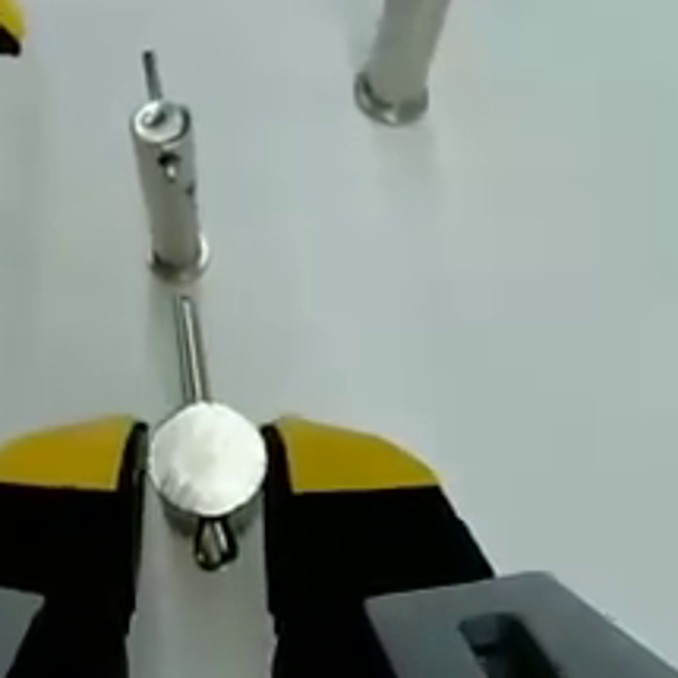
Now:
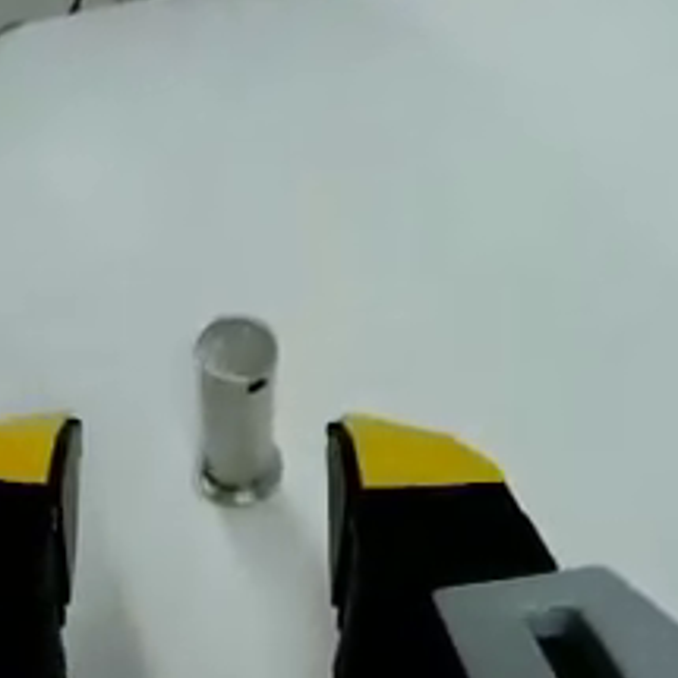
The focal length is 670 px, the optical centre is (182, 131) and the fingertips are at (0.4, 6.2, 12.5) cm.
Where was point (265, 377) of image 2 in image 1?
out of view
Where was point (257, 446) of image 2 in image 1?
[418, 65]
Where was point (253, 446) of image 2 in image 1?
[416, 64]
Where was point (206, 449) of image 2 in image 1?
[369, 61]
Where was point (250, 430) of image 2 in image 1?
[418, 42]
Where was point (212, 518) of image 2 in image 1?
[365, 132]
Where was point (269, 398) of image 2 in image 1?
[446, 3]
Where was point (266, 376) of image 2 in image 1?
out of view
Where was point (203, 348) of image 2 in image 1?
out of view
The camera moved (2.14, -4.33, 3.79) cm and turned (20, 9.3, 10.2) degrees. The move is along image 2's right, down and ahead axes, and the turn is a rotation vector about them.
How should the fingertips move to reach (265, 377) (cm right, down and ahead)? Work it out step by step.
In image 1: out of view, so can't triangulate
Depth ~ 14.3 cm
Right of the camera ~ 1.9 cm
Down from the camera ~ 5.5 cm
From the fingertips = (right, down, depth) - fingertips = (1.9, 5.5, 14.3) - (0.4, 6.2, 12.5) = (1.5, -0.7, 1.8) cm
Between the fingers? no
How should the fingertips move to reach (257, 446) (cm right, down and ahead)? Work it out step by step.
In image 1: (418, 65)
Lens distortion: too large to triangulate
Depth ~ 16.0 cm
Right of the camera ~ 1.9 cm
Down from the camera ~ 8.2 cm
From the fingertips = (right, down, depth) - fingertips = (1.9, 8.2, 16.0) - (0.4, 6.2, 12.5) = (1.5, 2.0, 3.5) cm
Between the fingers? no
